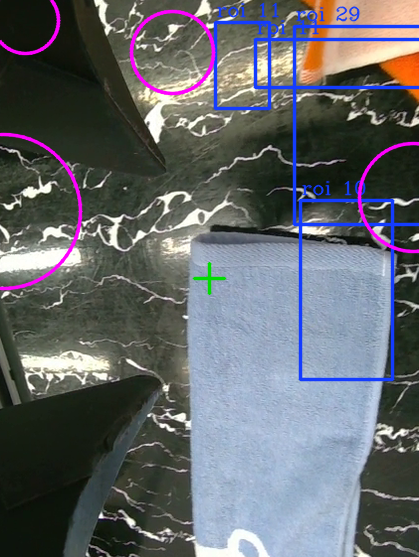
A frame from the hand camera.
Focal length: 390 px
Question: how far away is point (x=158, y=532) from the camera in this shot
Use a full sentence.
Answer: The distance from the camera to point (x=158, y=532) comes out to 0.360 m.

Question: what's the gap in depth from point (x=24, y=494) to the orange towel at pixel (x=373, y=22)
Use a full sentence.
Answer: With point (x=24, y=494) set to zero depth, the orange towel at pixel (x=373, y=22) sits at 0.109 m.

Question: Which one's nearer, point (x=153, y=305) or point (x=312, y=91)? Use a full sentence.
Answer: Weighing point (x=153, y=305) against point (x=312, y=91) for camera distance, the nearer is point (x=312, y=91).

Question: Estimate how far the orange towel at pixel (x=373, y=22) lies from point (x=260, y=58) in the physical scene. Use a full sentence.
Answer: The distance separating point (x=260, y=58) and the orange towel at pixel (x=373, y=22) is roughly 0.058 m.

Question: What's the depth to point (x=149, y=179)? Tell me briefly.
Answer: The camera sees point (x=149, y=179) at a depth of 0.255 m.

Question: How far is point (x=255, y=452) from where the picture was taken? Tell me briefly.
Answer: Along the camera's viewing axis, point (x=255, y=452) is 0.280 m out.

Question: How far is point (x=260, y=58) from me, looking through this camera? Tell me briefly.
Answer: Point (x=260, y=58) lies at roughly 0.211 m from the camera.

